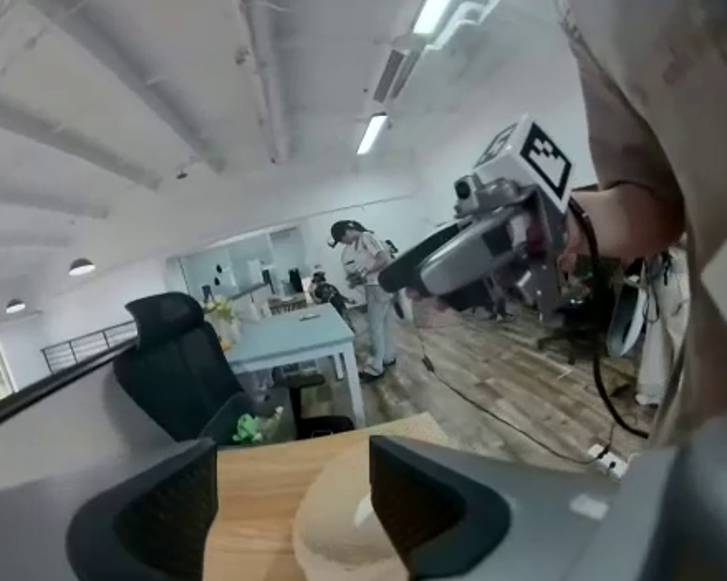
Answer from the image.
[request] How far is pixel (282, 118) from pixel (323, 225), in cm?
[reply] The distance is about 233.8 cm.
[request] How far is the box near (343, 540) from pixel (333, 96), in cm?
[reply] The distance is about 449.9 cm.
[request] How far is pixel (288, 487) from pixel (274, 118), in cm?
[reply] The distance is about 419.8 cm.
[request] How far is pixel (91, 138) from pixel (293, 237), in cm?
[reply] The distance is about 410.3 cm.
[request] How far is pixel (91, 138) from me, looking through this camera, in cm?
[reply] It's 195.4 cm away.
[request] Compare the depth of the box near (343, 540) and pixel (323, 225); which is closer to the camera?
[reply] The box near (343, 540), I think.
